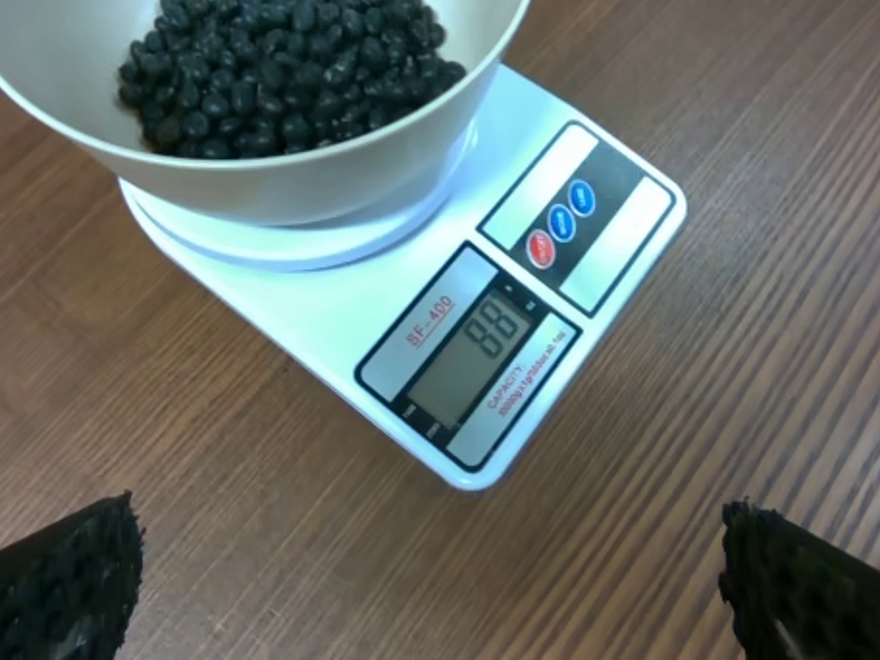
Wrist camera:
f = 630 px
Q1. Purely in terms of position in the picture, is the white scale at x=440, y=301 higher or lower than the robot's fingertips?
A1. higher

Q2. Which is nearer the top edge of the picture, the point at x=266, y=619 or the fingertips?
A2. the fingertips

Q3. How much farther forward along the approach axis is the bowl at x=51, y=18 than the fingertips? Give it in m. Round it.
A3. 0.16 meters

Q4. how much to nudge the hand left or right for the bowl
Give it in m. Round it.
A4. 0.13 meters left

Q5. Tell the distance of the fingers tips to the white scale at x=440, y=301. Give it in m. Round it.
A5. 0.14 meters

